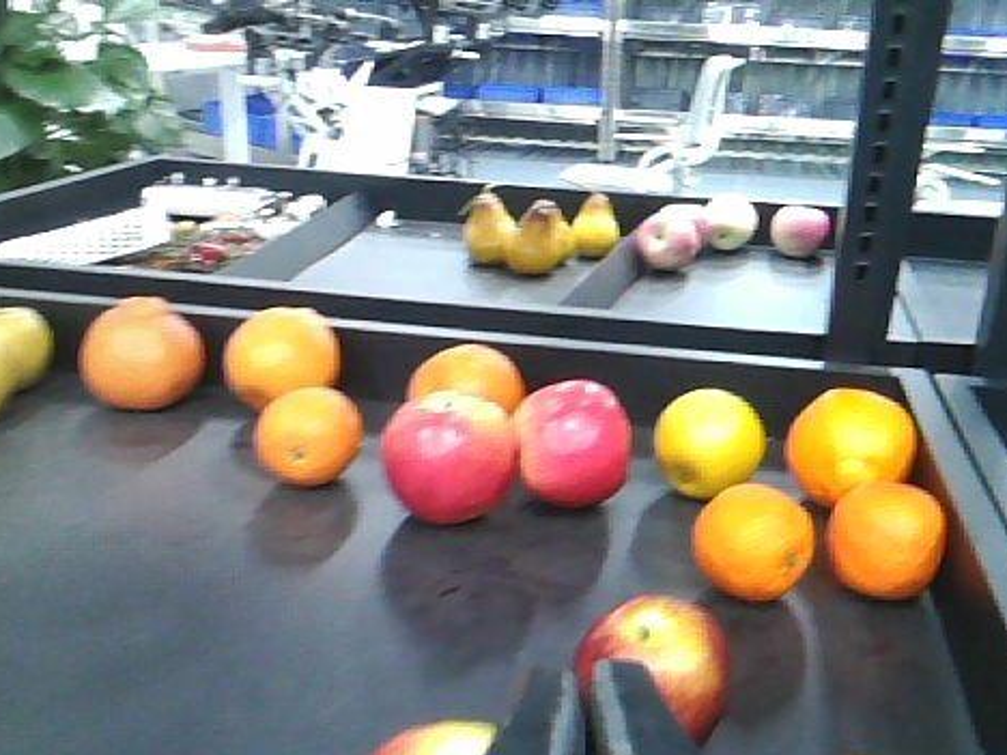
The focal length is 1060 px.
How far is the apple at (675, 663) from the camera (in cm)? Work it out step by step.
True size ≈ 6.9 cm
Endpoints: (592, 626), (725, 686)
Apparent size = sqrt((725 - 592)^2 + (686 - 626)^2) = 146 px
Distance from the camera = focal length * true size / apparent size = 1060 * 6.9 / 146 = 50.1 cm
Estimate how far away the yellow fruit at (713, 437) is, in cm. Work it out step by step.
True size ≈ 8.4 cm
Endpoints: (659, 465), (759, 415)
Apparent size = sqrt((759 - 659)^2 + (465 - 415)^2) = 112 px
Distance from the camera = focal length * true size / apparent size = 1060 * 8.4 / 112 = 79.5 cm
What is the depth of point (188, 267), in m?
1.346
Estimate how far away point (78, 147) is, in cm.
249.3
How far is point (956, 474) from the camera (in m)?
0.719
